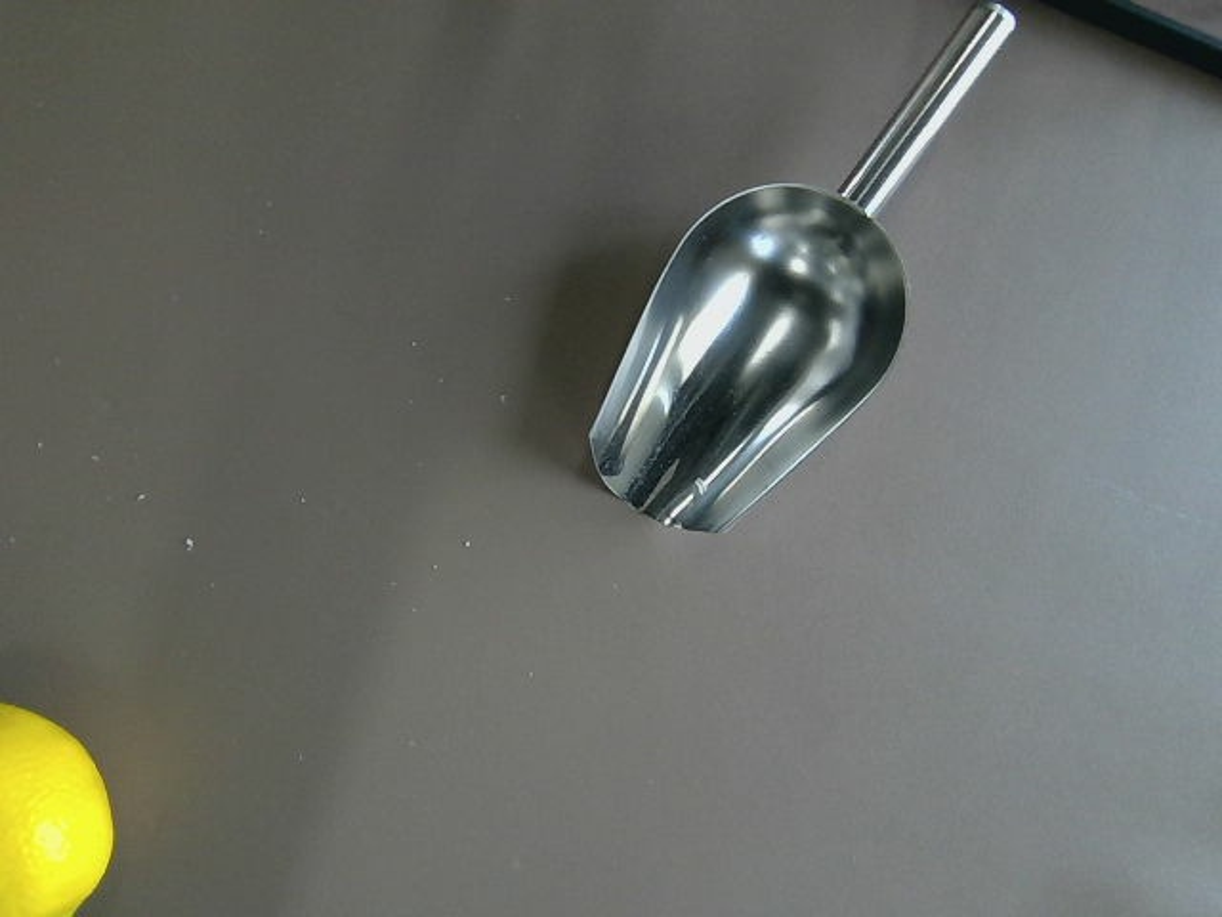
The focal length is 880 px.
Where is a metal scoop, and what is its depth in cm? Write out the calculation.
Location: (770, 325)
Edges: (717, 206), (903, 299)
Size in pixels = sqrt((903 - 717)^2 + (299 - 206)^2) = 208 px
True size ≈ 8.1 cm
Depth = focal length * true size / size in pixels = 880 * 8.1 / 208 = 34.3 cm
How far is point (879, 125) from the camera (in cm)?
38.8
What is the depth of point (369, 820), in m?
0.367
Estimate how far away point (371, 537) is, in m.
0.368
